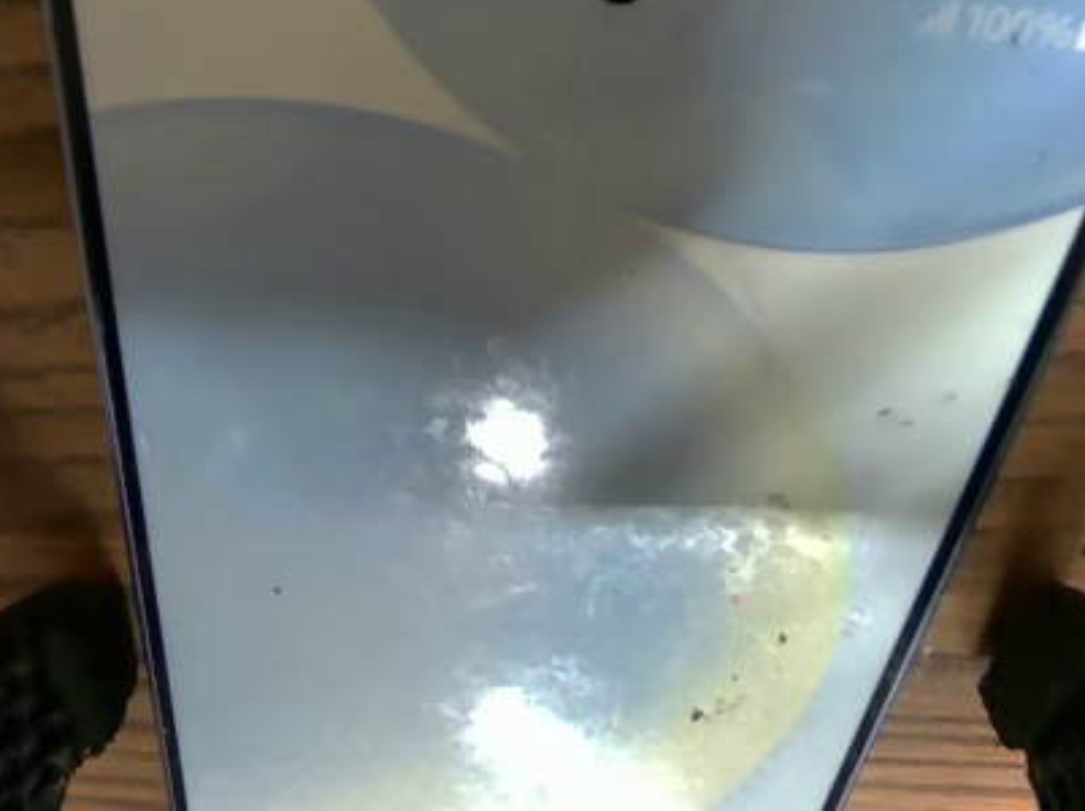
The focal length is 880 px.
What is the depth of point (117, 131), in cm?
6.6
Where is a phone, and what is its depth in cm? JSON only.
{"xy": [585, 325], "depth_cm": 7.0}
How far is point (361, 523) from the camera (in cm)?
8.1
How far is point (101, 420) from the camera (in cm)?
8.4
